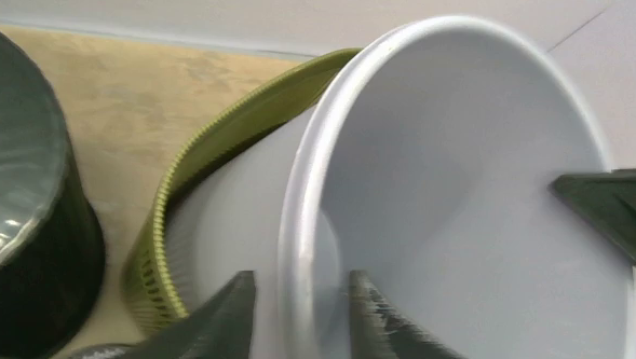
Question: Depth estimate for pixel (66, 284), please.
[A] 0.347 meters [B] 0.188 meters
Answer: [A]

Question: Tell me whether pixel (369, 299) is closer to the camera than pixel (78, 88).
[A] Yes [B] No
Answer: [A]

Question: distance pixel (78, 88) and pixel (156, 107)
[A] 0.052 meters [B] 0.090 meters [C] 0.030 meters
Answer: [B]

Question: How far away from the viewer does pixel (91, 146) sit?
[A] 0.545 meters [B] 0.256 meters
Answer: [A]

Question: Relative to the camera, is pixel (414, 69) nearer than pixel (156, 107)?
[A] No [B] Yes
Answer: [B]

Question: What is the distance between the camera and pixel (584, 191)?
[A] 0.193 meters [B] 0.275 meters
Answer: [B]

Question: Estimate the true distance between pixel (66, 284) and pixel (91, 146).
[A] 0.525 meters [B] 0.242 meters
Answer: [B]

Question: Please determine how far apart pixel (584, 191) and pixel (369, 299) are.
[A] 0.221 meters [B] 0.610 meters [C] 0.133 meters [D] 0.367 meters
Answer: [A]

